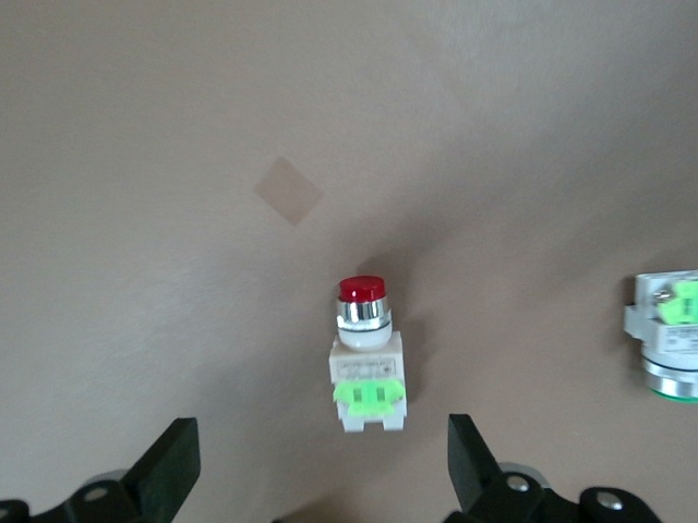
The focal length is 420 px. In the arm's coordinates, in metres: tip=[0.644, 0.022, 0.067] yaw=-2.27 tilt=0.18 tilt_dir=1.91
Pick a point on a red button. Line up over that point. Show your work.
Red button: pixel (368, 353)
Spot straight below the gripper: (340, 366)
Offset right in the picture ≈ 0.013 m
Offset up in the picture ≈ 0.006 m
Picture right, in the arm's axes = (cos(yaw), sin(yaw)) = (cos(-2.27), sin(-2.27)) = (-0.644, -0.765)
Picture up, in the arm's axes = (-sin(yaw), cos(yaw)) = (0.765, -0.644)
Move = offset right * picture right + offset up * picture up = 0.013 * (-0.644, -0.765) + 0.006 * (0.765, -0.644) = (-0.004, -0.014) m
New position = tip + move = (0.644, 0.022) + (-0.004, -0.014) = (0.640, 0.008) m
Distance to move = sqrt((-0.004)^2 + (-0.014)^2) = 0.015 m
Lined up before the move (within 0.02 m)? 0.015 < 0.02, so yes
